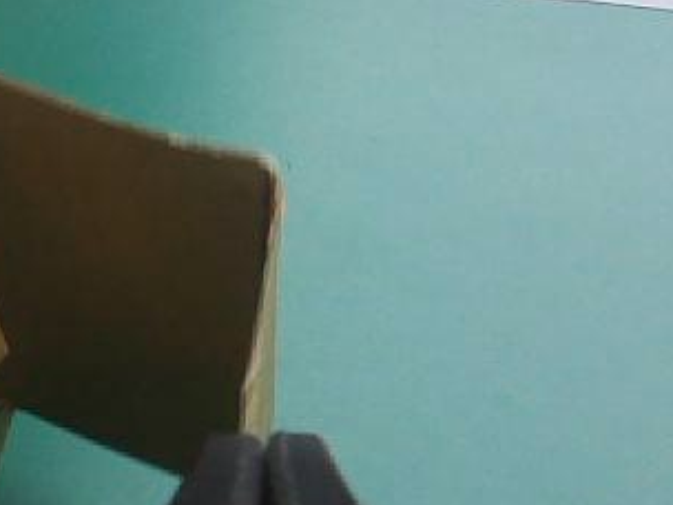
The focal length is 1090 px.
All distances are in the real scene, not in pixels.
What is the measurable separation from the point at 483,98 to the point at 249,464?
0.57m

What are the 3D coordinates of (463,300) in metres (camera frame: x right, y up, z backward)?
(0.061, -0.023, -0.538)

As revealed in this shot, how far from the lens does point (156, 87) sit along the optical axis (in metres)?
0.65

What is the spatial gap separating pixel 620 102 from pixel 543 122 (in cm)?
5.4

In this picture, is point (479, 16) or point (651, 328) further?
point (479, 16)

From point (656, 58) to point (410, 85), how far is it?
6.26 inches

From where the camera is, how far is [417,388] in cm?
49.7

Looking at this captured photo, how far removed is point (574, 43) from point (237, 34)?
0.700ft

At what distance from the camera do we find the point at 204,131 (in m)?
0.62

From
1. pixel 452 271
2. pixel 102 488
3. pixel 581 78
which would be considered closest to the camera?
pixel 102 488

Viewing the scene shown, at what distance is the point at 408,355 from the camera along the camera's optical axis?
51.0cm

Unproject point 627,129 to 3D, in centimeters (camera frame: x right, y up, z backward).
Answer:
(16.7, 7.1, -64.5)

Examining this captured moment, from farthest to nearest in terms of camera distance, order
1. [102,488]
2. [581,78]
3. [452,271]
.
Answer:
[581,78] > [452,271] > [102,488]

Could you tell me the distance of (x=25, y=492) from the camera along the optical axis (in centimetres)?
44.1

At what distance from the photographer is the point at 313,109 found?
2.097 feet

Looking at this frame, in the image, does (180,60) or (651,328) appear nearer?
(651,328)

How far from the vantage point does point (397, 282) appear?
0.54 metres

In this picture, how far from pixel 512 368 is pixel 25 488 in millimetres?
222

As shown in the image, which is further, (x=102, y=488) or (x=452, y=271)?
(x=452, y=271)

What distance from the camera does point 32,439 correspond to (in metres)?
0.46

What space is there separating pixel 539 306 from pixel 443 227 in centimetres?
6.8

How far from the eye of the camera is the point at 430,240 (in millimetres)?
567

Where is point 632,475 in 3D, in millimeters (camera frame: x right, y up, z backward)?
(123, -93, -474)
